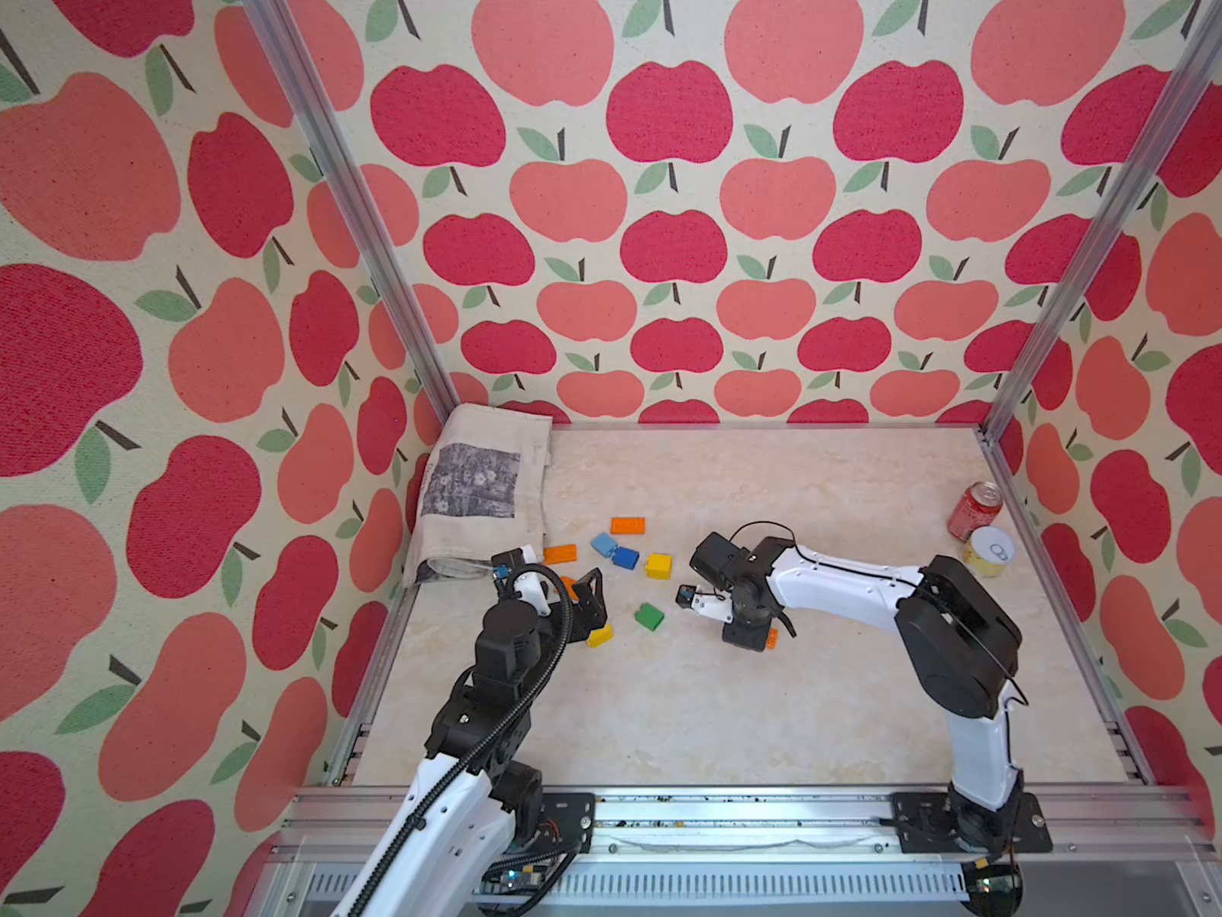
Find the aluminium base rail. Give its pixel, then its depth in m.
(673, 852), 0.732 m
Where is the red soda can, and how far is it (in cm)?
(979, 506), 97.0 cm
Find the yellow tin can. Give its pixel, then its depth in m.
(987, 551), 0.961 m
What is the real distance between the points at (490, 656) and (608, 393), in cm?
74.1
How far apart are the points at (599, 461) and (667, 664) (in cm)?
47.1
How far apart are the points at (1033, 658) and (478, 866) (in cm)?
85.0
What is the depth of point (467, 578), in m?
0.995
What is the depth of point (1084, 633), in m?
0.974
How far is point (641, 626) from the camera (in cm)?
94.3
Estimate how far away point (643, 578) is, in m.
1.000
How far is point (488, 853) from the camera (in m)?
0.602
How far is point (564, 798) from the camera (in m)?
0.767
